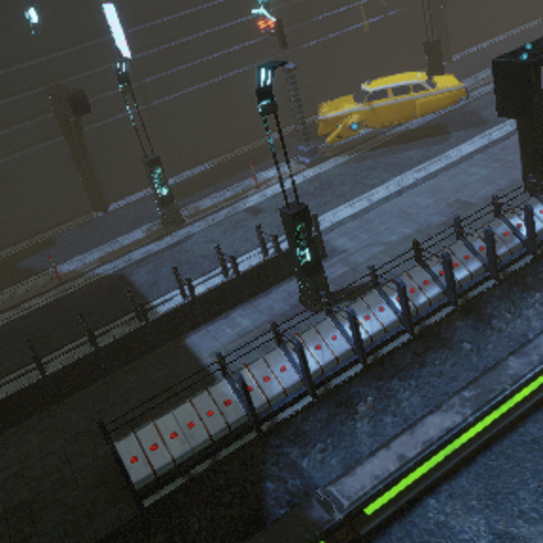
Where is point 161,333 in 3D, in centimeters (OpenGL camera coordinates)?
(-253, -135, -1403)

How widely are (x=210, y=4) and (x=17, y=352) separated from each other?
1483cm

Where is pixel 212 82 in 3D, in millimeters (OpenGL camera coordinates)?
(-2381, 7685, -23584)

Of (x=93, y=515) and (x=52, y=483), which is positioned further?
(x=52, y=483)

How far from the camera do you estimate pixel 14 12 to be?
19.4m

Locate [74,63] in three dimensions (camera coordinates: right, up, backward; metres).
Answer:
(-7.05, 7.49, -20.72)

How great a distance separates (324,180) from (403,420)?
10.2 metres

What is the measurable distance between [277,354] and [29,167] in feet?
45.9

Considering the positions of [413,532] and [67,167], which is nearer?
[413,532]

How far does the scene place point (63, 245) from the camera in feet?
68.4

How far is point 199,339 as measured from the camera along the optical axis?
45.9ft

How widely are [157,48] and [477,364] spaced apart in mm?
16430

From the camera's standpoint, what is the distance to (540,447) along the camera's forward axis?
10.8m

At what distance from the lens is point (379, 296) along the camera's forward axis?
12.5m

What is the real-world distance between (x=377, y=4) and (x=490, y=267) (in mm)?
17846

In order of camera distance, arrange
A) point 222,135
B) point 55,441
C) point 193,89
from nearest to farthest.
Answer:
point 55,441 < point 193,89 < point 222,135

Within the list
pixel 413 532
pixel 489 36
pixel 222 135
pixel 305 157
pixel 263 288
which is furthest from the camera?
pixel 489 36

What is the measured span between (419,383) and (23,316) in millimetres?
11015

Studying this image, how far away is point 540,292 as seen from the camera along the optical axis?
13.4 m

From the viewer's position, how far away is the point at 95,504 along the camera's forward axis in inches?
419

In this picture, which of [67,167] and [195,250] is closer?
[195,250]

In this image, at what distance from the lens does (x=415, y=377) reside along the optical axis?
12.1 metres

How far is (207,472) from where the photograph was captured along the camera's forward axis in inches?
421
